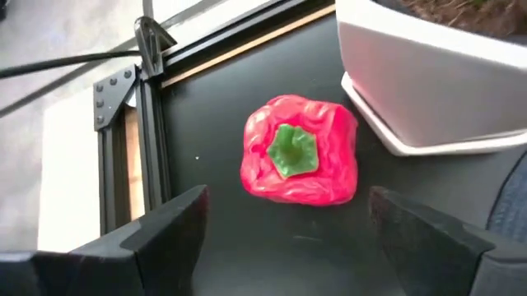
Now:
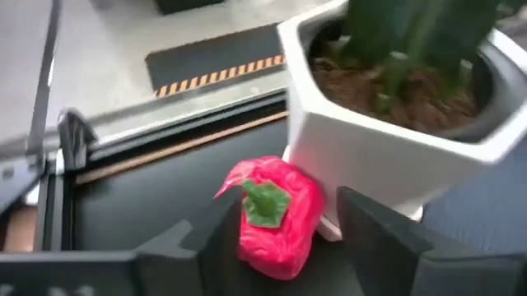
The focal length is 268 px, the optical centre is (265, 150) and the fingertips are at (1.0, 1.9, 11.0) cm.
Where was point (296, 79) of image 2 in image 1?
out of view
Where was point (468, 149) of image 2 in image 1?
out of view
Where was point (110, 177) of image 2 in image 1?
[187, 80]
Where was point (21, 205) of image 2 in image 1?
[128, 106]
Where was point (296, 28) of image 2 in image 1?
out of view
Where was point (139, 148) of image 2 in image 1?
[205, 51]
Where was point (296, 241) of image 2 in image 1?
[340, 174]
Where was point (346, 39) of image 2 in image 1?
out of view
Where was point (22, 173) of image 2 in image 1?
[122, 78]
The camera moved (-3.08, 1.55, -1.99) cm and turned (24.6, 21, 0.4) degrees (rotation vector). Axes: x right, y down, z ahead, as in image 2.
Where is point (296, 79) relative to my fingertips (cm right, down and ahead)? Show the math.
In image 1: out of view, so can't triangulate
Depth by eye ≈ 12.9 cm
Right of the camera = (x − centre x) × depth ÷ focal length = (296 − 265) × 12.9 ÷ 268 = 1.5 cm
Down from the camera = (y − centre y) × depth ÷ focal length = (79 − 150) × 12.9 ÷ 268 = -3.4 cm
From the fingertips = (right, down, depth) − fingertips = (1.5, -3.4, 12.9) − (1.0, 1.9, 11.0) = (0.5, -5.3, 1.9) cm
Would the fingertips close on that exact spot? no
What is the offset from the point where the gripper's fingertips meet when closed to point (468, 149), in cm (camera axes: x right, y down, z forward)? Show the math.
In image 1: out of view, so can't triangulate
Depth by eye ≈ 10.7 cm
Right of the camera = (x − centre x) × depth ÷ focal length = (468 − 265) × 10.7 ÷ 268 = 8.1 cm
Down from the camera = (y − centre y) × depth ÷ focal length = (149 − 150) × 10.7 ÷ 268 = 0.0 cm
From the fingertips = (right, down, depth) − fingertips = (8.1, 0.0, 10.7) − (1.0, 1.9, 11.0) = (7.1, -1.9, -0.3) cm
Would the fingertips close on that exact spot? no
